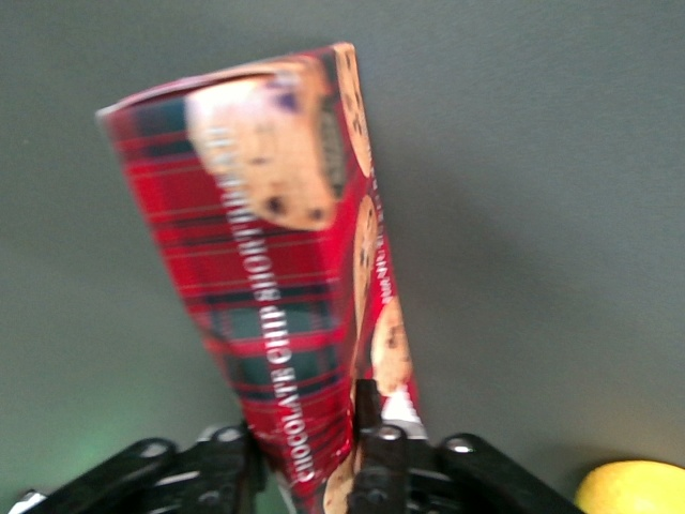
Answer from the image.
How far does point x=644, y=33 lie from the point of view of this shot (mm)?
Roughly 133 millimeters.
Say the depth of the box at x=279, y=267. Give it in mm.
Looks like 90 millimeters.
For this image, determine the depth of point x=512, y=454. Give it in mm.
Its depth is about 233 millimeters.
